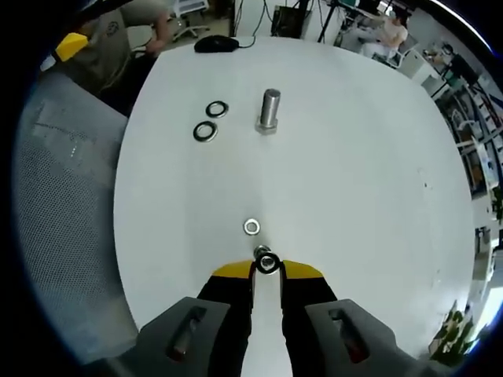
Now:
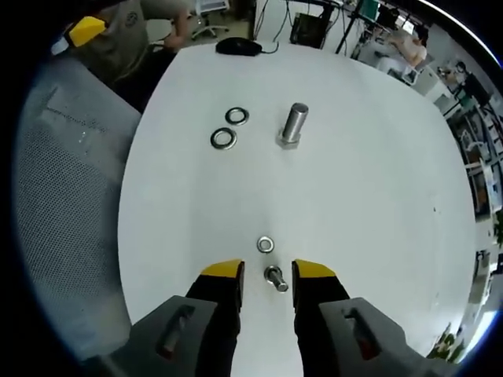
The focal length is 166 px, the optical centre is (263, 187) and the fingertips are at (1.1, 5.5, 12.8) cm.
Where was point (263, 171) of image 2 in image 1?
[245, 157]
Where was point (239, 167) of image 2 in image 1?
[221, 156]
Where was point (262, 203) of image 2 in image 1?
[246, 188]
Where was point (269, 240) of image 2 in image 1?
[256, 223]
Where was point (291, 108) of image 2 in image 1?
[264, 94]
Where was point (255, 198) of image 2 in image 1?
[239, 183]
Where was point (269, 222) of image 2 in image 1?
[254, 206]
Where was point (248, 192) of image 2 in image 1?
[232, 178]
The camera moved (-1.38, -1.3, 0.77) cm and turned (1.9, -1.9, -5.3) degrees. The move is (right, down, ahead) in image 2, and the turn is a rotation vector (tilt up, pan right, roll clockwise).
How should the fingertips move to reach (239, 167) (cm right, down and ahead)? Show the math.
In image 1: (221, 156)
Lens distortion: small
Corrected for the turn = (221, 156) rotated by (-1.9, 1.9, 5.3) degrees = (230, 158)
Parallax in x = 230 - 239 = -9 px, too small to triangulate
Estimated depth: about 20.3 cm
Right of the camera = (x - centre x) * depth / focal length = (239 - 263) * 20.3 / 166 = -2.9 cm
Down from the camera = (y - centre y) * depth / focal length = (167 - 187) * 20.3 / 166 = -2.4 cm
Offset = (right, down, depth) - fingertips = (-2.9, -2.4, 20.3) - (1.1, 5.5, 12.8) = (-4.0, -7.9, 7.5) cm
Between the fingers? no
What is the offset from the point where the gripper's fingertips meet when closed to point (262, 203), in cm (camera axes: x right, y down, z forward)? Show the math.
In image 1: (246, 188)
Lens distortion: small
Corrected for the turn = (246, 188) rotated by (-1.9, 1.9, 5.3) degrees = (251, 192)
Parallax in x = 251 - 262 = -11 px
Pixels from centre = 251 - 263 = -12 px
Depth = (focal length * move right - pixels from centre * move ahead) / parallax = (166 * (-1.38) - (-12) * 0.77) / (-11) = (-229.08 - (-9.24)) / (-11) = -219.84 / (-11) = 20.0 cm
Right of the camera = (x - centre x) * depth / focal length = (262 - 263) * 20.0 / 166 = -0.1 cm
Down from the camera = (y - centre y) * depth / focal length = (203 - 187) * 20.0 / 166 = 1.9 cm
Offset = (right, down, depth) - fingertips = (-0.1, 1.9, 20.0) - (1.1, 5.5, 12.8) = (-1.2, -3.6, 7.2) cm
Between the fingers? no
